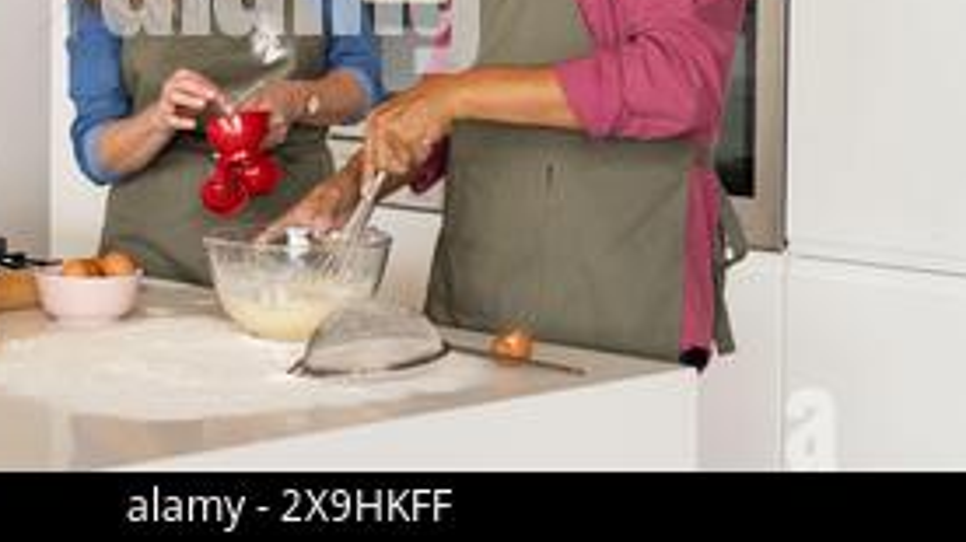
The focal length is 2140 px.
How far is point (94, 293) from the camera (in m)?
2.715
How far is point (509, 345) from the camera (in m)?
2.428
